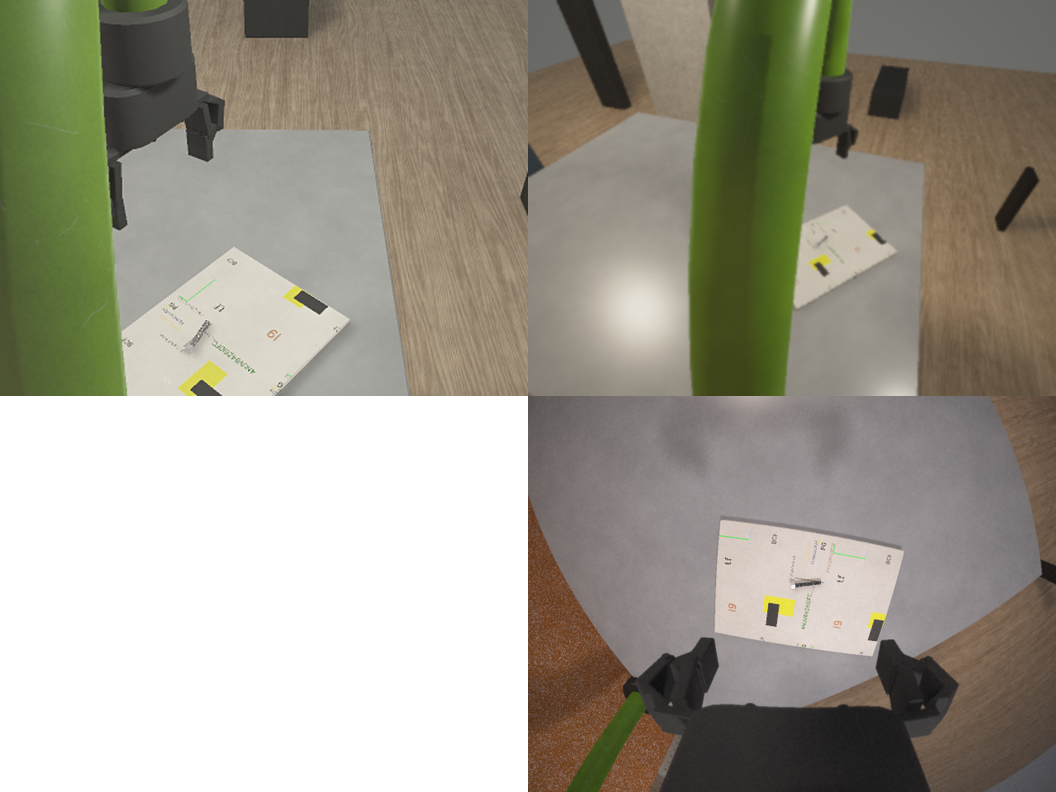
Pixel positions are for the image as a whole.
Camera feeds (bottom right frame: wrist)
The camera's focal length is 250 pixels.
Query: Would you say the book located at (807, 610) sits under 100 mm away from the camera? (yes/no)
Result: no
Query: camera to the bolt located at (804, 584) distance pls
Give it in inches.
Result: about 12.8 in
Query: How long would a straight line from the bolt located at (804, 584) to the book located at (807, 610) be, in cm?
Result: about 4.0 cm
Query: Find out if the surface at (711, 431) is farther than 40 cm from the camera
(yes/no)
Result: no
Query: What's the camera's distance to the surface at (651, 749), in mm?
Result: about 469 mm
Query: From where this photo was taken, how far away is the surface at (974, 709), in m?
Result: about 1.505 m
